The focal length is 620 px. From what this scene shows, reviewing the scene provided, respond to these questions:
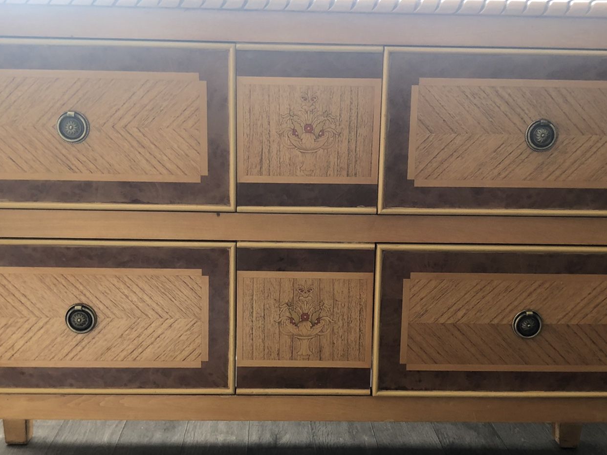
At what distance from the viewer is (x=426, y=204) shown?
3.24 ft

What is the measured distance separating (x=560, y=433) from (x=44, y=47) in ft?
4.54

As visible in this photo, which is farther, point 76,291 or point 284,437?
point 284,437

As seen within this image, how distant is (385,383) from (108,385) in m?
0.46

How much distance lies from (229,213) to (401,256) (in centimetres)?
29

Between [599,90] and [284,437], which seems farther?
[284,437]

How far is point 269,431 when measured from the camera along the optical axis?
60.7 inches

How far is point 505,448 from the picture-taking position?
1.48m

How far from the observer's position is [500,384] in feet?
3.42

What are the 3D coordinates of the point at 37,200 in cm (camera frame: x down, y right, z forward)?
(-4, -42, 98)

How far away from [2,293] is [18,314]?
4cm

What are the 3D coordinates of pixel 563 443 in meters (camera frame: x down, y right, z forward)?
(0.53, 0.64, 1.48)

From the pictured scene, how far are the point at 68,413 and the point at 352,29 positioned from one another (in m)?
0.78

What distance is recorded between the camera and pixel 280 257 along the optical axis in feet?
3.26

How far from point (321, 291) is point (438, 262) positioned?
20cm

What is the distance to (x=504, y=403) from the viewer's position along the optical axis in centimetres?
105

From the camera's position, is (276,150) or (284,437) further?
(284,437)

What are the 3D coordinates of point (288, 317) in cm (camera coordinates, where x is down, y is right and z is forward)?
(15, -2, 101)

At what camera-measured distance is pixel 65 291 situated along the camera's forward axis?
3.28 ft

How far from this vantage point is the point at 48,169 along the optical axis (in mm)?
978

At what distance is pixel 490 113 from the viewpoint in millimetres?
974
